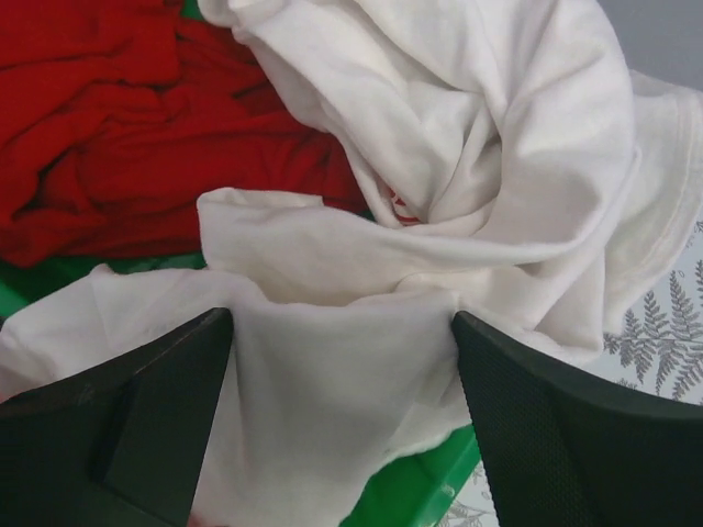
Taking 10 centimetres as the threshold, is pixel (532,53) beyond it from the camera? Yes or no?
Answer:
yes
